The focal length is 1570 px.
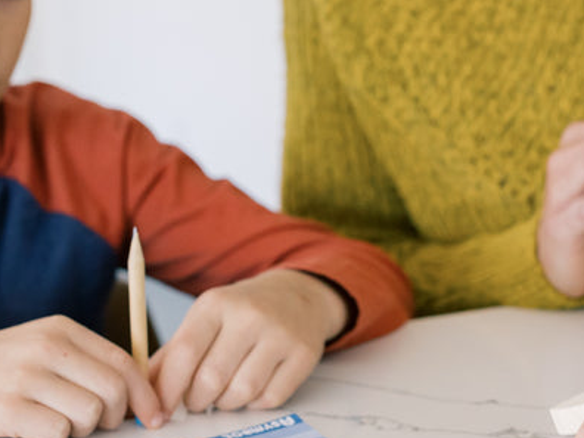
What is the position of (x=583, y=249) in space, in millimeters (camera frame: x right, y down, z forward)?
(238, 25, 1268)

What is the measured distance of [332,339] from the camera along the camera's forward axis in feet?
4.05

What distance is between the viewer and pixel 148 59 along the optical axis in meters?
4.20

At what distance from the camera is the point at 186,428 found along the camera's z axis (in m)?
1.08

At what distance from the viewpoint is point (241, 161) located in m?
3.70

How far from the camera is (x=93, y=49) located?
462cm

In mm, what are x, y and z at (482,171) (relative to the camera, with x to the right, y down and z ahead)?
(182, -45, 1485)

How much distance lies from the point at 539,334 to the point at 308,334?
21 cm

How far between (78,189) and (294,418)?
49 centimetres

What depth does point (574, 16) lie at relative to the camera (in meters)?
1.43

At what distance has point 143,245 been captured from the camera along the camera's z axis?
1.51m

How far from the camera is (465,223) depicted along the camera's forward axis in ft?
5.07

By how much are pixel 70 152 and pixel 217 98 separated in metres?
2.32

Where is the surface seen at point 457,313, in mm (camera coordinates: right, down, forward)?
(147, 83, 1377)

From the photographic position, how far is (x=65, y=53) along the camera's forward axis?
486 centimetres

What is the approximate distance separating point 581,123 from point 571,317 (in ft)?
0.54

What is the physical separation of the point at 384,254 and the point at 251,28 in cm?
222

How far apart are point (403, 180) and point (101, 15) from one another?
10.1ft
